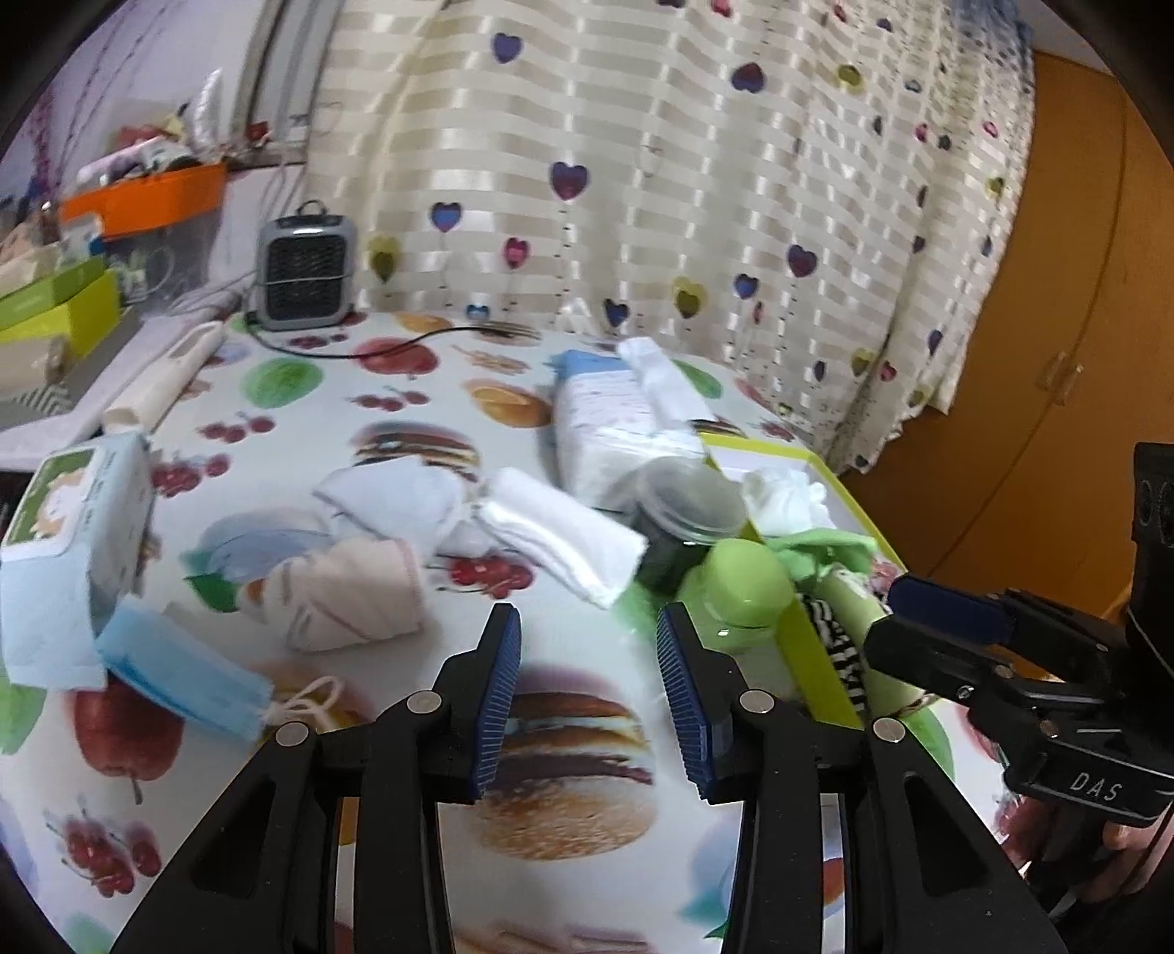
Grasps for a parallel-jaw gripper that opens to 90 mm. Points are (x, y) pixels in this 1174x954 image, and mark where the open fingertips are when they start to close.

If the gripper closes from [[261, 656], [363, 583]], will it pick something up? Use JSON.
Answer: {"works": false, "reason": "finger_hits_object"}

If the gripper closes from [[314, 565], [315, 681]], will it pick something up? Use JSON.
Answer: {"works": true}

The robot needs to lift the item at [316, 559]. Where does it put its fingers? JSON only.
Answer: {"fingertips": [[260, 634], [434, 602]]}

